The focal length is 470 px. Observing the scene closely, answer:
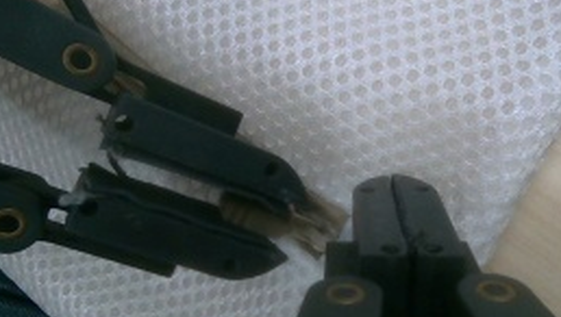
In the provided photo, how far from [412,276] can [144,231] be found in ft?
0.168

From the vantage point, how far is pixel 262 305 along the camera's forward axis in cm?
11.0

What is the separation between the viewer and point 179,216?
0.094 metres

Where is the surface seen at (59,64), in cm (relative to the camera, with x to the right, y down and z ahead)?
(-3.8, -1.6, 8.9)

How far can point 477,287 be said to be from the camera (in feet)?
0.193

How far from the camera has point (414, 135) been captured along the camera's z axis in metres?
0.106

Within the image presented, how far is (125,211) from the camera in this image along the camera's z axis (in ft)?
0.290

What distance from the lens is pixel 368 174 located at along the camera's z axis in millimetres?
111

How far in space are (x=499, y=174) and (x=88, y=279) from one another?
0.110 metres

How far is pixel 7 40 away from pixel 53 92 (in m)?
0.059

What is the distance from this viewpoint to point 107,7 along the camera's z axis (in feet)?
0.466

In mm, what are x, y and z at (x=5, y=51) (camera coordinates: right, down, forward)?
(-45, -18, 87)

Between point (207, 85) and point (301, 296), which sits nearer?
point (301, 296)

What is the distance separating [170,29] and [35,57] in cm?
5.1

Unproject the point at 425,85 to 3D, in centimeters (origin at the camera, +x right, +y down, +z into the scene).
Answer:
(3.3, -1.7, 10.6)

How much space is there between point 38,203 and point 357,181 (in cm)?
6.4

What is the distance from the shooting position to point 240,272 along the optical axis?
9.9 cm

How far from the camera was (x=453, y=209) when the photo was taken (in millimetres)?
103

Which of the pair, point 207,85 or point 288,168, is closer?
point 288,168
